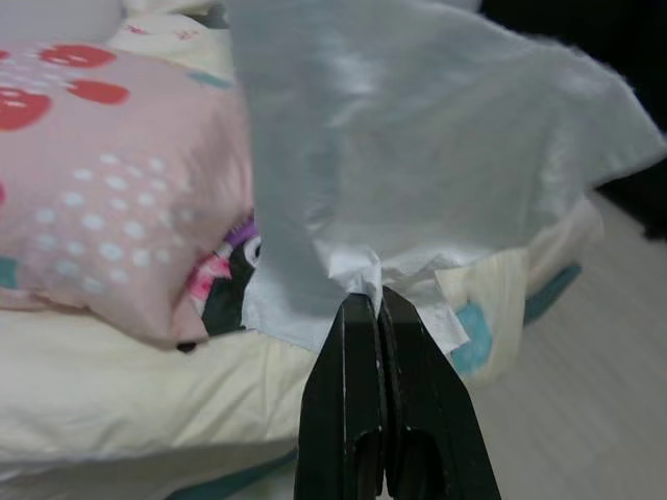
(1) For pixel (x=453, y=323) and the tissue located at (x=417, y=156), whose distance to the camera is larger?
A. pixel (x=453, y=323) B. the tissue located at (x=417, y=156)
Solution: A
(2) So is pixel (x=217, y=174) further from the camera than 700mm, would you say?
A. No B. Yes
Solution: A
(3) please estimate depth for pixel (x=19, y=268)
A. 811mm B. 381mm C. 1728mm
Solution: B
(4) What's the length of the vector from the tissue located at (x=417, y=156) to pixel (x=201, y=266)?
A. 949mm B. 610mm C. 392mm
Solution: C
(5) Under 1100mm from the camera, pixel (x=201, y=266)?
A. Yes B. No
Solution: A
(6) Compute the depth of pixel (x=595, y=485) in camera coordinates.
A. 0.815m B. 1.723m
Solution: A
